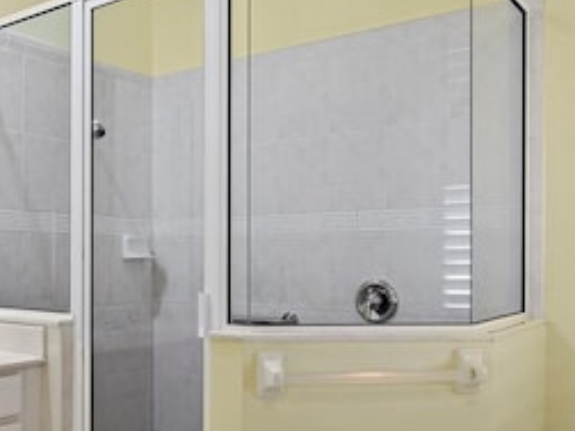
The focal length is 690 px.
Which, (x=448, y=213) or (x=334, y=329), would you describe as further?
(x=448, y=213)

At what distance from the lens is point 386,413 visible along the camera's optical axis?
6.06 ft

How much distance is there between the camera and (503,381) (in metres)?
2.04

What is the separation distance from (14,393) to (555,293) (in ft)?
5.97

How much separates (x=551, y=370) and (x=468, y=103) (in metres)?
0.93

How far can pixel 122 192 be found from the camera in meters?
2.36

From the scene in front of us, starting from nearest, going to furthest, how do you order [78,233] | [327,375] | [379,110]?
1. [327,375]
2. [78,233]
3. [379,110]

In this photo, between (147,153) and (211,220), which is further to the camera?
(147,153)

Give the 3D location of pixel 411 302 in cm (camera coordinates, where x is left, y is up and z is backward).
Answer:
(-42, -31, -253)

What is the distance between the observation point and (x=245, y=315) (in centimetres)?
192

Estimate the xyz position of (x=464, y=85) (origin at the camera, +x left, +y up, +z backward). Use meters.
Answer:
(-0.57, 0.42, -2.57)

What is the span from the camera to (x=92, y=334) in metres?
2.22

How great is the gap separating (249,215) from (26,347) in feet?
2.88

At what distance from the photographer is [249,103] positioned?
212cm

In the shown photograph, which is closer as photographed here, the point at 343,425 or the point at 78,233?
the point at 343,425

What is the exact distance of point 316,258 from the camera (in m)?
2.69

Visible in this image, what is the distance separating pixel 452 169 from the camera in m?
2.59

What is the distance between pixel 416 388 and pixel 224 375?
51 cm

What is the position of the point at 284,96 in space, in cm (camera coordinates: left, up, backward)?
(3, 42, -266)

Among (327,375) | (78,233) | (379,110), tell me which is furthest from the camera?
(379,110)

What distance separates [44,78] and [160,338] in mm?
995

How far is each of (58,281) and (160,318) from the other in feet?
1.23

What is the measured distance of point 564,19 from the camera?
2.57 meters
